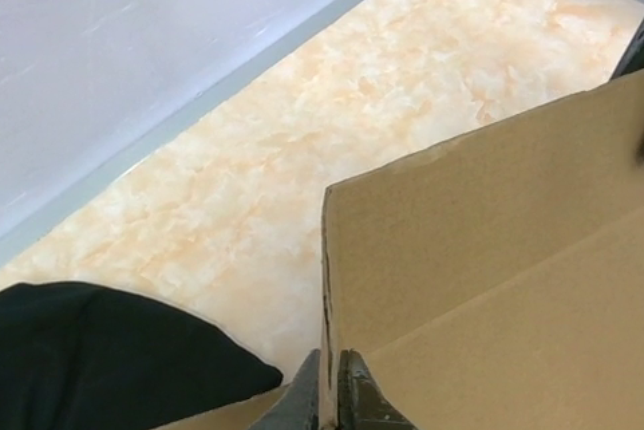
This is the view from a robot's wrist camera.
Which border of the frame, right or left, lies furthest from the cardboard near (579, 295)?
left
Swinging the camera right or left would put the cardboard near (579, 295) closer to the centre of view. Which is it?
right
